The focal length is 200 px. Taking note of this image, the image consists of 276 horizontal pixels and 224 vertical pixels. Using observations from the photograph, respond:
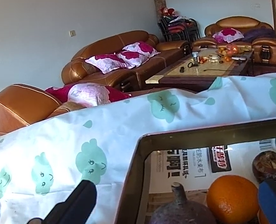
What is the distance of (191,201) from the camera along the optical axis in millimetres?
129

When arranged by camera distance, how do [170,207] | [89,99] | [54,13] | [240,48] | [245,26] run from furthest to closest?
1. [245,26]
2. [54,13]
3. [240,48]
4. [89,99]
5. [170,207]

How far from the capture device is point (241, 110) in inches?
8.86

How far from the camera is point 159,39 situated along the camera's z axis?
4166 mm

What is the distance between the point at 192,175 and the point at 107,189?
10.3cm

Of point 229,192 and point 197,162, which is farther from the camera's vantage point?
point 197,162

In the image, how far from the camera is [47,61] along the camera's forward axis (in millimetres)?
2351

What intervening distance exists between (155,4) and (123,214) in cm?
483.9

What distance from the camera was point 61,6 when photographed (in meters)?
2.378

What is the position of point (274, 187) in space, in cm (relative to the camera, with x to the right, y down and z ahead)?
(6.9, 3.9, 7.7)

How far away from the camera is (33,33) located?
2.130 meters

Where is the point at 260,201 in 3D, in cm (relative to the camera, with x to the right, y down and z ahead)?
(6.6, 5.0, 8.4)

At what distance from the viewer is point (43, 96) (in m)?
1.127

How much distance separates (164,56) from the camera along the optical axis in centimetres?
288.0

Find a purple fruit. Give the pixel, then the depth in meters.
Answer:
(182, 223), 0.112 meters

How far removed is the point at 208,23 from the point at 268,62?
68.71 inches

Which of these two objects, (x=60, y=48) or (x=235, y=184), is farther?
(x=60, y=48)

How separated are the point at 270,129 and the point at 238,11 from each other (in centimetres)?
423.3
